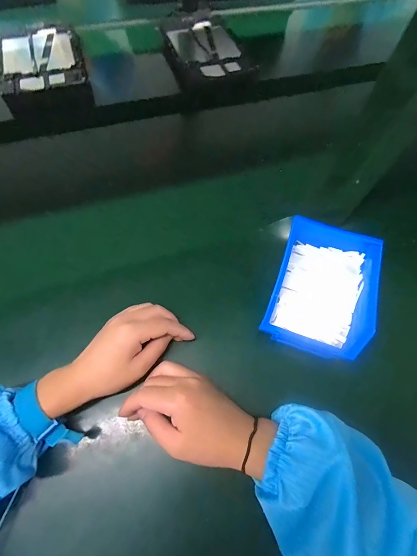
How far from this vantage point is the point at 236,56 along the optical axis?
590mm

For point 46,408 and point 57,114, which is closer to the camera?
point 46,408

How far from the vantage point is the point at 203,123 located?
670mm

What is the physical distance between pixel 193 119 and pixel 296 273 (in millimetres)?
501

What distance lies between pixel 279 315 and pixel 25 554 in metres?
0.34

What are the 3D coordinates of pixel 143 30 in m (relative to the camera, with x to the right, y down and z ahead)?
(-0.192, -0.740, 0.826)

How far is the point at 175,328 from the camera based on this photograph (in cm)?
31.4

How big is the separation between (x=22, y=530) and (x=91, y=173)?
20.13 inches

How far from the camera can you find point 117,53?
2.404 ft

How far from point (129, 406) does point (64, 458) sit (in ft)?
0.35

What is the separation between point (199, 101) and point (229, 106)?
7.7 cm

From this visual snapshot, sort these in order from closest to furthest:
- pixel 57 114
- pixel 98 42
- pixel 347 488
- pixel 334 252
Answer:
pixel 347 488, pixel 334 252, pixel 57 114, pixel 98 42

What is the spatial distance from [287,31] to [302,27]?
0.05 metres

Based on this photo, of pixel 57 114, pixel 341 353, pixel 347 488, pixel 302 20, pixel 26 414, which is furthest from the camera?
pixel 302 20

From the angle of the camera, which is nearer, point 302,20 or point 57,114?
point 57,114

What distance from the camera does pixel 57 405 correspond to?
0.874 ft

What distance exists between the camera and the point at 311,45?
0.86 m

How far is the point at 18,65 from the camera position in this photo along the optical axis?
0.55m

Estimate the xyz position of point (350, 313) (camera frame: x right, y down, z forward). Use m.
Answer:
(0.163, 0.041, 0.323)

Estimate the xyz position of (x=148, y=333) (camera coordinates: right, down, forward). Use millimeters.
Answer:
(-62, 59, 292)

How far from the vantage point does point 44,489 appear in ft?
0.94

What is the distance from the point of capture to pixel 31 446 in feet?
0.85

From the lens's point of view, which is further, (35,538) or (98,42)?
(98,42)
